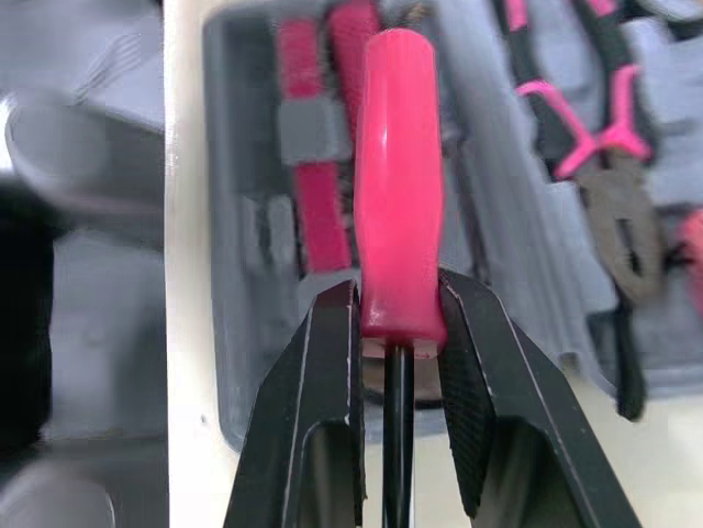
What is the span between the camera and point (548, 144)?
16.6 cm

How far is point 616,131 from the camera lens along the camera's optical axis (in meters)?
0.162

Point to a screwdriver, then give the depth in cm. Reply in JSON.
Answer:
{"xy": [398, 166], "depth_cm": 9.5}

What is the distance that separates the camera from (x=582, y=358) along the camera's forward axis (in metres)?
0.144

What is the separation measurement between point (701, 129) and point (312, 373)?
196 millimetres

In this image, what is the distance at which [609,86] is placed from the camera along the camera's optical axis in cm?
17.3

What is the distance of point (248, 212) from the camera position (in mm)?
174

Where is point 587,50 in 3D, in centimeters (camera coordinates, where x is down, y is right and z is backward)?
(-9.3, 10.4, -18.6)

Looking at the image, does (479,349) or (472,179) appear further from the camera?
(472,179)

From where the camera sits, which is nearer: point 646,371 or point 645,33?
point 646,371

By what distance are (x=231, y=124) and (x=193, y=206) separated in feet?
0.128

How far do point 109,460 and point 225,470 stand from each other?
130 millimetres

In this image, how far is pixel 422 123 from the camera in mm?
99

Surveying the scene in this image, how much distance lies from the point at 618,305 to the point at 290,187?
0.130 metres

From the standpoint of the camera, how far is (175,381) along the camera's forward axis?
0.548 feet

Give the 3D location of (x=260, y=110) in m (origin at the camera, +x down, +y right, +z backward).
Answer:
(-0.069, -0.040, -0.194)

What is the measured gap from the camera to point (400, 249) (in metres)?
0.089

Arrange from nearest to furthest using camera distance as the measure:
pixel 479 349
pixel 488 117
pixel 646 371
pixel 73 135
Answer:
pixel 479 349 → pixel 646 371 → pixel 488 117 → pixel 73 135
